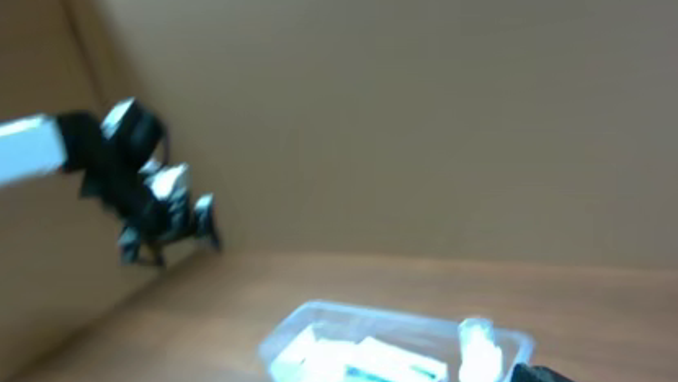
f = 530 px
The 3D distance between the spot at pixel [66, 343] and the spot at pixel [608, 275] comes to 100.2 cm.
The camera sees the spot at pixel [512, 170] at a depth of 86.7 cm.
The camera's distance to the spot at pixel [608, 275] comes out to 84.6 cm.
